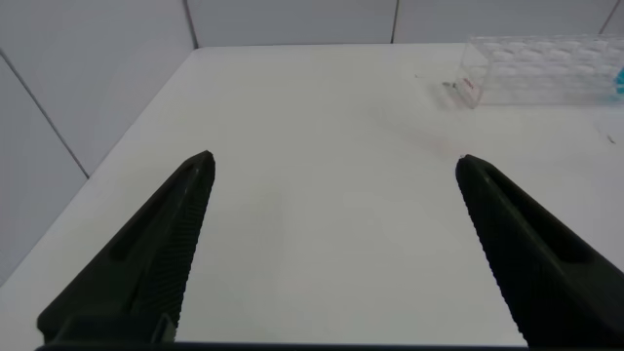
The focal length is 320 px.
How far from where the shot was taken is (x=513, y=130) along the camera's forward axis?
15.55 inches

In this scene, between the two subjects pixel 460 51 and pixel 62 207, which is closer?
pixel 62 207

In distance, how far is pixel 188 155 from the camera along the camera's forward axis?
37.1 cm

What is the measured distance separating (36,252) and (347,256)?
27.8 cm

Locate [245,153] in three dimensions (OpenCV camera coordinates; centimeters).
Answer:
(-7.2, -2.5, 37.4)

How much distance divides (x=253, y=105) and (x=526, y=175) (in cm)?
34.7

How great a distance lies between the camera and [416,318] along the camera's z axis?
0.755 feet

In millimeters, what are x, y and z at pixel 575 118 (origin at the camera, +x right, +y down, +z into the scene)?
(356, -74, 412)

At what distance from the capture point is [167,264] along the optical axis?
0.260 feet

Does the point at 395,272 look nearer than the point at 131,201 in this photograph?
Yes

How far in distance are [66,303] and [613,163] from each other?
19.03 inches

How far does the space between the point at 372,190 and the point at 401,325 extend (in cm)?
13.5

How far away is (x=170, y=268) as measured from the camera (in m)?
0.081

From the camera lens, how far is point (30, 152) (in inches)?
10.84

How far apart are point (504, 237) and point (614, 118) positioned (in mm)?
482

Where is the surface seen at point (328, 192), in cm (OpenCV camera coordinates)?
(2.3, 1.9, 32.5)

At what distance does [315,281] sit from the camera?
25.4cm

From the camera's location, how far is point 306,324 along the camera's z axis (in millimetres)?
229

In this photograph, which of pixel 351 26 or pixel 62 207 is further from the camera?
pixel 351 26

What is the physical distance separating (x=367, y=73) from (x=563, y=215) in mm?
335

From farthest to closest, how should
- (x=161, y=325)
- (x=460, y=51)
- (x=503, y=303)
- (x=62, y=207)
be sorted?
(x=460, y=51) > (x=62, y=207) > (x=503, y=303) > (x=161, y=325)

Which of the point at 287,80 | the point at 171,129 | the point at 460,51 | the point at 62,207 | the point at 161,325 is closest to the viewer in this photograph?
the point at 161,325

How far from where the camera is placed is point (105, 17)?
0.362m
